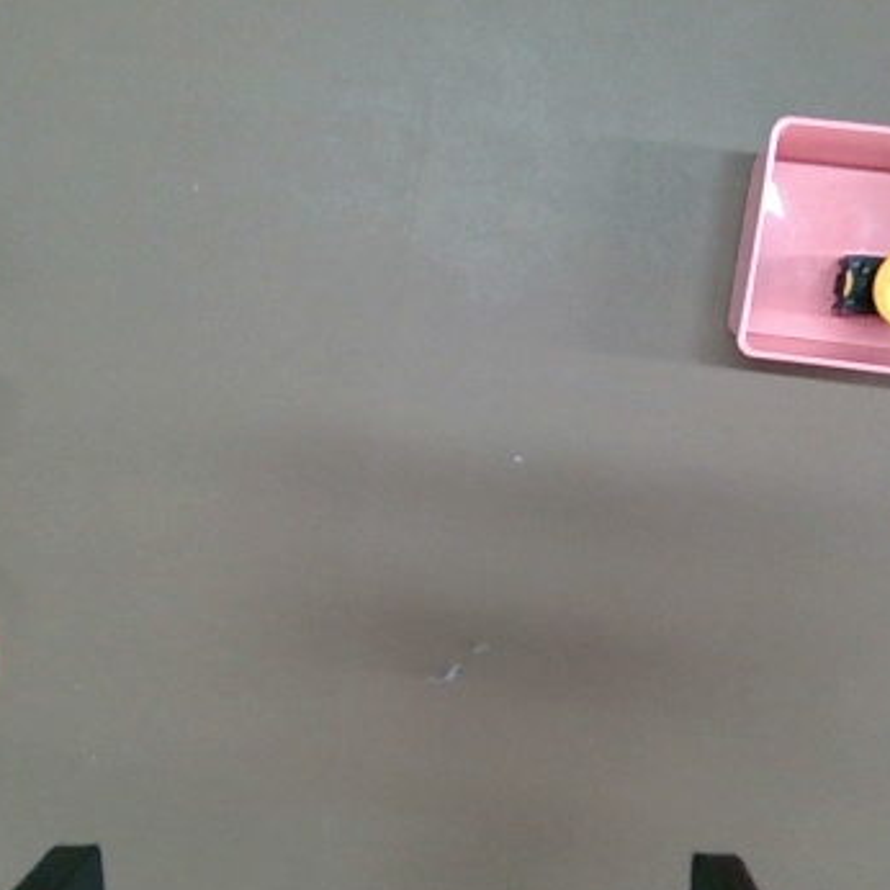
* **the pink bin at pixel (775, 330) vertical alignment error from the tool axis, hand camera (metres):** up: 0.116
